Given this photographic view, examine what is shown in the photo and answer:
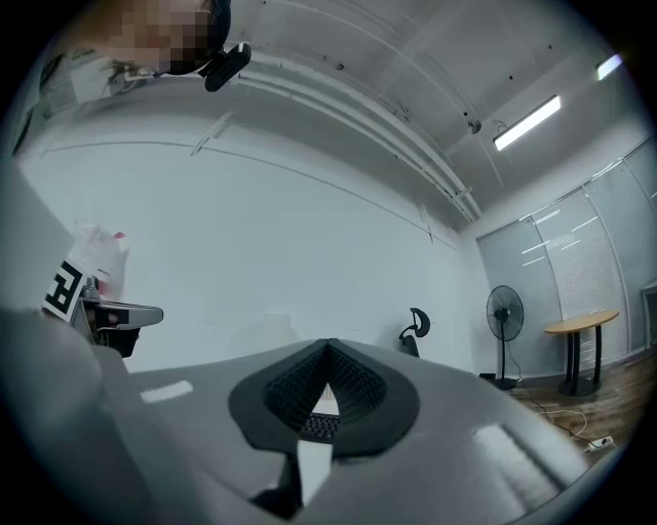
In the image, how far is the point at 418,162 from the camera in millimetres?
1499

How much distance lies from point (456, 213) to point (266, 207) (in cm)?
364.2

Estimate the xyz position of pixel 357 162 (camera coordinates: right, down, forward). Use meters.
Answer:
(0.335, -1.196, 1.657)

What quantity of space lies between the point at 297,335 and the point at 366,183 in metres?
1.611

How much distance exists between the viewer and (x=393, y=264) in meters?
1.264

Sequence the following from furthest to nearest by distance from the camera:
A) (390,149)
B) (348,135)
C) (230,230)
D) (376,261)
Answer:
1. (348,135)
2. (390,149)
3. (376,261)
4. (230,230)

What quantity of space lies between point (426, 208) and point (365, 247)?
174.5 cm

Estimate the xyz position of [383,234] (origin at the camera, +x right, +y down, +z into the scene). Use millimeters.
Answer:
(479, -250, 1332)

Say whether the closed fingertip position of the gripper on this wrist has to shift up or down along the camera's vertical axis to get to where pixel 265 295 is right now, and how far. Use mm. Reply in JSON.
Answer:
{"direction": "down", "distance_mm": 114}

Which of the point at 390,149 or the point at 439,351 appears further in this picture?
the point at 390,149

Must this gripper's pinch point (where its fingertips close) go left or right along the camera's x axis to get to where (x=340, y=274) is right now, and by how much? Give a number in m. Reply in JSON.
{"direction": "right", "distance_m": 0.074}

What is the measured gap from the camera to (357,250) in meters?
1.114

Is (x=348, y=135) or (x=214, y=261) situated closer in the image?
(x=214, y=261)

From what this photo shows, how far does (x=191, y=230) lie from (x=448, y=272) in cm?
258.7

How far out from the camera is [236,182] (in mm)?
843

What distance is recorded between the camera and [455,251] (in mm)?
2192

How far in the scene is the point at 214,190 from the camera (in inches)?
29.87

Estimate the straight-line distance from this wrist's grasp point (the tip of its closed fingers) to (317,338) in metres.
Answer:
0.751

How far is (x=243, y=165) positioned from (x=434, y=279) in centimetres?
207.4

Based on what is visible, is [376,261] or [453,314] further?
[453,314]

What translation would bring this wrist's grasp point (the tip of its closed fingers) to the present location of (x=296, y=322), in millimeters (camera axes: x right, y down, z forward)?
(-164, 255, 647)

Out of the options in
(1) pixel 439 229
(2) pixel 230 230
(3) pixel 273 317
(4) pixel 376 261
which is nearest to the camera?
(3) pixel 273 317

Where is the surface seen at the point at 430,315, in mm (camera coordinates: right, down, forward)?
(970, 511, 1299)

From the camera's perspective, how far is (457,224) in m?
2.642

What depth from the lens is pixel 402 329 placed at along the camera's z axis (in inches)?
42.08

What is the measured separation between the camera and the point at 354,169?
5.126ft

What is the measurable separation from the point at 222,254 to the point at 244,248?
0.392ft
